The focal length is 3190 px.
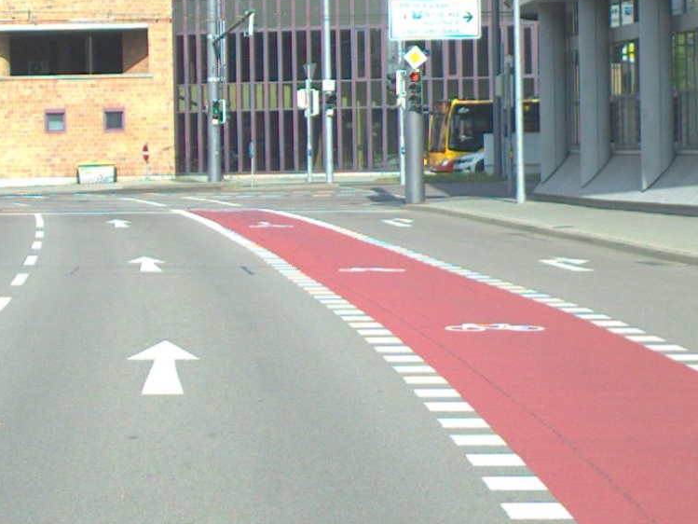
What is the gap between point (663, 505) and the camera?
1304 cm

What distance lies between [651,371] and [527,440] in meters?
4.57

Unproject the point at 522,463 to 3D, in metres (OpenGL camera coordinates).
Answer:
(0.80, -0.92, -14.77)

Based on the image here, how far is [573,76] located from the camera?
230 ft

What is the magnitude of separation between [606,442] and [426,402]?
2482mm

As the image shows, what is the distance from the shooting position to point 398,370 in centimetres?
2029

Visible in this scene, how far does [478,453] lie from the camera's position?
1520 cm

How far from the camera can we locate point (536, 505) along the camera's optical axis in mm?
13158

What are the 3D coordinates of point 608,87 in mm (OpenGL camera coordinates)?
(5202, 3491, -64197)

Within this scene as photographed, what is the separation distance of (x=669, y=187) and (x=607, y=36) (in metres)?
6.73

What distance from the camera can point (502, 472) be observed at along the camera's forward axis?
14.4 m

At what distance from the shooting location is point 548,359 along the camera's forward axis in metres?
21.4

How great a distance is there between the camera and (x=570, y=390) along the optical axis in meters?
18.7

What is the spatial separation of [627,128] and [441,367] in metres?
44.0

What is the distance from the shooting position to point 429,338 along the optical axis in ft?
76.2

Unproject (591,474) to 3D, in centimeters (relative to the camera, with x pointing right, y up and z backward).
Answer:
(108, -94, -1424)
